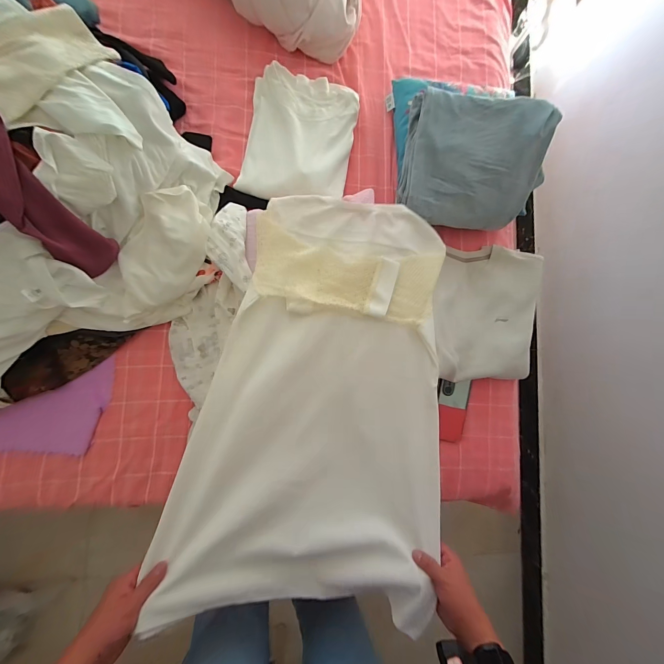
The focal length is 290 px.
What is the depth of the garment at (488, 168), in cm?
62.3
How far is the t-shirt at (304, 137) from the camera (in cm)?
67.6
